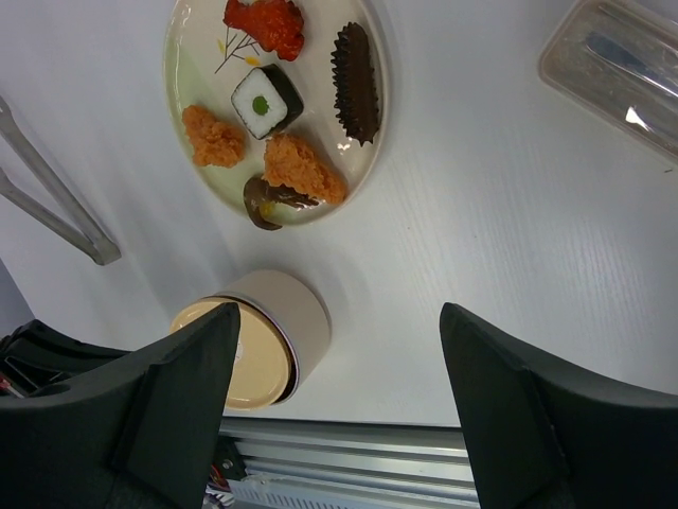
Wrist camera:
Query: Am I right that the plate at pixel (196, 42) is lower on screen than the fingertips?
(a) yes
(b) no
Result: (b)
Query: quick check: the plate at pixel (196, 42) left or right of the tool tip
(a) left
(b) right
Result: (a)
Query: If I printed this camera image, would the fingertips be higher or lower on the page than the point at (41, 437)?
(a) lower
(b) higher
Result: (b)
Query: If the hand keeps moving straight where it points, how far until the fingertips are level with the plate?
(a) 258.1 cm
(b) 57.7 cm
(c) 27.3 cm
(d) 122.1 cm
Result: (c)
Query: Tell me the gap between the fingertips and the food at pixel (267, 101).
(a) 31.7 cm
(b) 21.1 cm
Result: (b)
